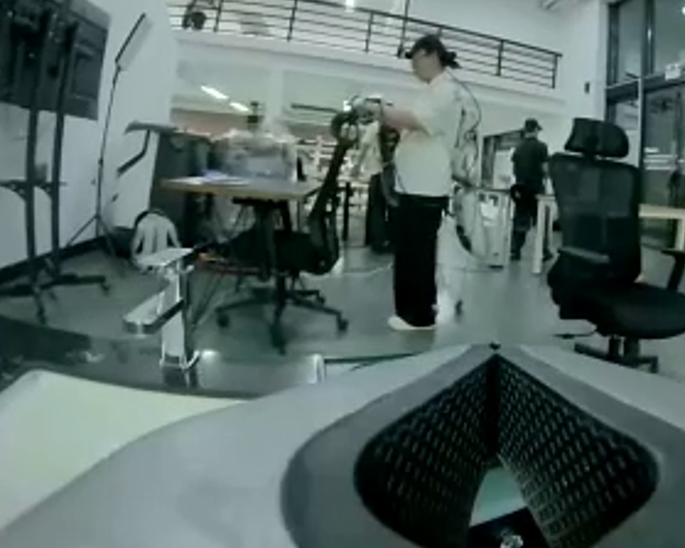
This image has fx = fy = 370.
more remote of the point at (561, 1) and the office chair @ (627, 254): point at (561, 1)
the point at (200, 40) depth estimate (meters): 5.0
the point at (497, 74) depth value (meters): 5.2
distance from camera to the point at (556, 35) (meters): 5.1
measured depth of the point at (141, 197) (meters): 2.9
